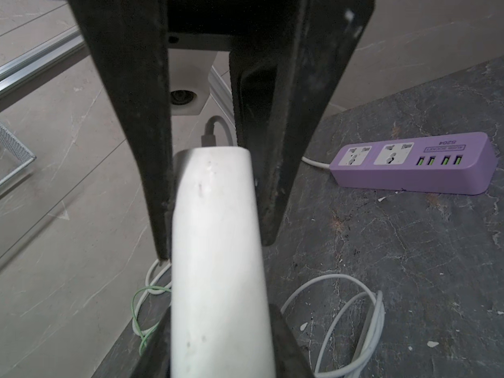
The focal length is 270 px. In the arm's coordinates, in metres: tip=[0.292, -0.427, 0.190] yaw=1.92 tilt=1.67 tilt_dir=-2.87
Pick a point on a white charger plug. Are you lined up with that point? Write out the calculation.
White charger plug: at (218, 285)
Spot straight below the gripper: below the image
Offset right in the image ≈ 0.018 m
Offset up in the image ≈ -0.015 m (measured in the arm's xy plane; from this camera angle, the point appears above the landing spot)
Image right, in the arm's axes = (cos(yaw), sin(yaw)) = (cos(1.92), sin(1.92)) = (-0.342, 0.940)
Image up, in the arm's axes = (-sin(yaw), cos(yaw)) = (-0.940, -0.342)
Move = offset right · image right + offset up · image up = 0.018 · (-0.342, 0.940) + (-0.015) · (-0.940, -0.342) = (0.008, 0.022) m
New position = tip + move = (0.292, -0.427) + (0.008, 0.022) = (0.300, -0.405) m
Distance to move = √(0.008² + 0.022²) = 0.023 m
Lined up (within 0.02 m)? 0.023 ≥ 0.02, so no
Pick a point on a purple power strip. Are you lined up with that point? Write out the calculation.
Purple power strip: at (415, 163)
Spot straight below the gripper: below the image
Offset right in the image ≈ 0.153 m
Offset up in the image ≈ 0.193 m
Image right, in the arm's axes = (cos(yaw), sin(yaw)) = (cos(1.92), sin(1.92)) = (-0.342, 0.940)
Image up, in the arm's axes = (-sin(yaw), cos(yaw)) = (-0.940, -0.342)
Move = offset right · image right + offset up · image up = 0.153 · (-0.342, 0.940) + 0.193 · (-0.940, -0.342) = (-0.234, 0.078) m
New position = tip + move = (0.292, -0.427) + (-0.234, 0.078) = (0.058, -0.349) m
Distance to move = √((-0.234)² + 0.078²) = 0.247 m
Lined up (within 0.02 m)? 0.247 ≥ 0.02, so no
